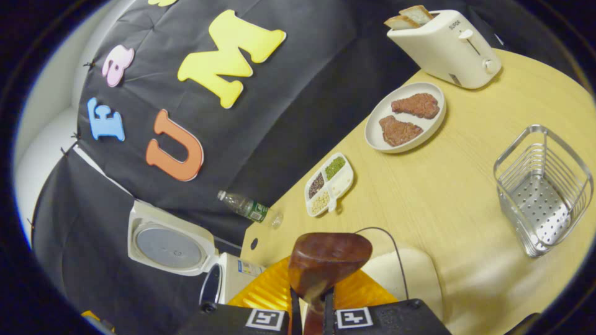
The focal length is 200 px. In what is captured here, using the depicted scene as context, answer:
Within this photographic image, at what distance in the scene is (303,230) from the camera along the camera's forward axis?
0.48 meters

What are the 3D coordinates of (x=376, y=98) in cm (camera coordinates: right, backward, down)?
(25.6, -59.3, -26.3)

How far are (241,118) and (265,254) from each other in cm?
53.1

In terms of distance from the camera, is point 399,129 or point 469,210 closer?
point 469,210

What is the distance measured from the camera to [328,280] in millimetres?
76

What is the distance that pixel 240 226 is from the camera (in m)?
0.96

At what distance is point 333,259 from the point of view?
71 mm

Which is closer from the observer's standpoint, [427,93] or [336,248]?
[336,248]

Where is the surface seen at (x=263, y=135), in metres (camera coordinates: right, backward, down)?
(-0.124, -0.709, -0.131)

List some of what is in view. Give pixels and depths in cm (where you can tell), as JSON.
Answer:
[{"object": "plastic bottle", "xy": [245, 206], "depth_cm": 58.1}, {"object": "wire chopstick holder", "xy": [543, 188]}, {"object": "wooden spoon", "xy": [329, 259], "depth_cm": 7.1}, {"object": "open rice cooker", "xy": [176, 247], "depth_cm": 41.5}]

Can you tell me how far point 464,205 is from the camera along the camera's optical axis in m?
0.18

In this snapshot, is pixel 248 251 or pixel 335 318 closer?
pixel 335 318

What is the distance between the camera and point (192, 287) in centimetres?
86.8

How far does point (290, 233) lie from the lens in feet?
1.73

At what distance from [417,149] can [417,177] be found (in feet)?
0.22

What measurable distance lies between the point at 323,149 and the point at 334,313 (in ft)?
2.19

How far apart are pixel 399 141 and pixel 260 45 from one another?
55.4 centimetres

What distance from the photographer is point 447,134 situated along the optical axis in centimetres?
26.8
